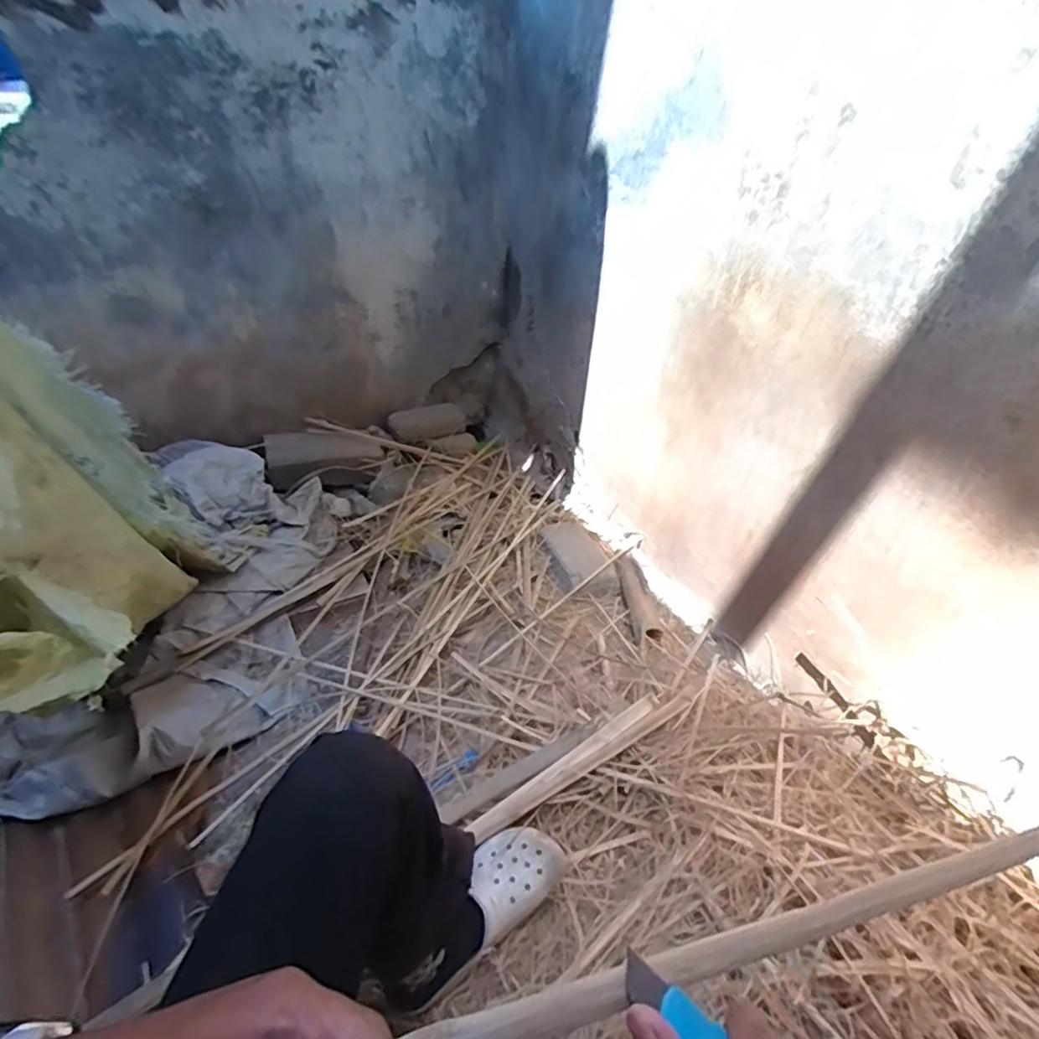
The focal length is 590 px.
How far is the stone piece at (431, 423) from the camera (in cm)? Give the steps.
Edge pixels: (389, 431), (465, 415)
Physical span ≈ 22.2 cm
Span in the image = √((465 - 389)² + (431 - 415)²) = 78 px
Depth = focal length × physical span / span in the image = 590 × 22.2 / 78 = 167.9 cm
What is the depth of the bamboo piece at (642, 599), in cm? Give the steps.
Edge pixels: (626, 553), (650, 639)
Physical span ≈ 18.8 cm
Span in the image = √((650 - 626)² + (639 - 553)²) = 89 px
Depth = focal length × physical span / span in the image = 590 × 18.8 / 89 = 124.6 cm
